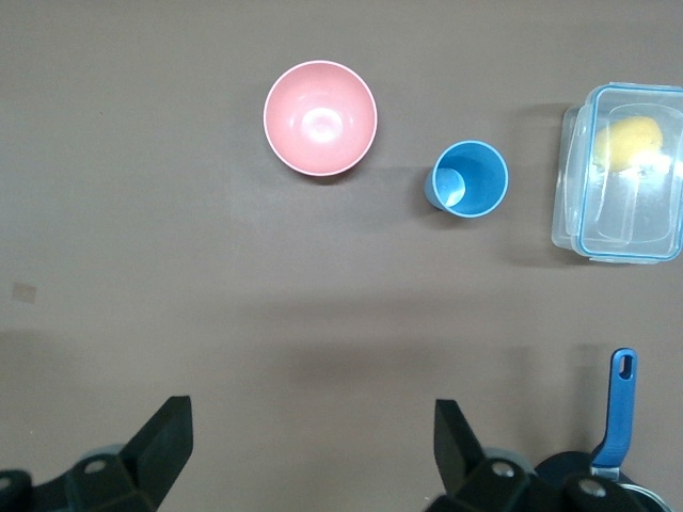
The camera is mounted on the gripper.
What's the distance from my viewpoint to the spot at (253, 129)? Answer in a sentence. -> The spot at (253, 129) lies at roughly 54.3 cm from the camera.
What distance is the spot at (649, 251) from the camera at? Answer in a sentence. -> The range from the camera to the spot at (649, 251) is 50.0 cm.
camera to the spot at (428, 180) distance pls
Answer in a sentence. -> Seen from the camera, the spot at (428, 180) lies at a depth of 50.6 cm.
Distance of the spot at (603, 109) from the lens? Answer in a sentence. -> The camera's distance to the spot at (603, 109) comes out to 49.4 cm.
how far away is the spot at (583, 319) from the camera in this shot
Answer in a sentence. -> The spot at (583, 319) has a depth from the camera of 57.1 cm.
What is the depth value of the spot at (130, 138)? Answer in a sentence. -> The scene depth at the spot at (130, 138) is 54.0 cm.
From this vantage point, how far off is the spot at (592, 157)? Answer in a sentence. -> The spot at (592, 157) is at a depth of 50.2 cm.
